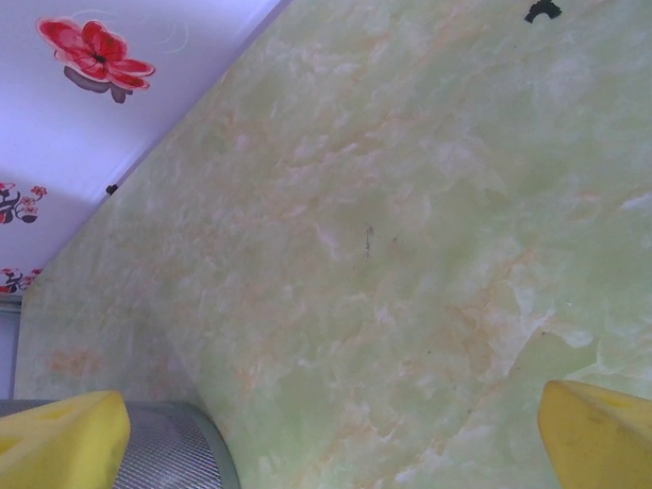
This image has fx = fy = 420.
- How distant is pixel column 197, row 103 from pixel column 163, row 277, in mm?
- It comes to 224 millimetres.
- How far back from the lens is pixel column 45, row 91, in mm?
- It's 486 millimetres away.
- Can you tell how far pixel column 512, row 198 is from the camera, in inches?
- Estimated at 10.0 inches.
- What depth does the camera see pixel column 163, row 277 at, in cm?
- The depth is 48.6 centimetres.
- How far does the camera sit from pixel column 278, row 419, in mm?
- The camera is 332 millimetres from pixel column 278, row 419.
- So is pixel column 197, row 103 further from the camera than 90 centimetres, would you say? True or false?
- False.
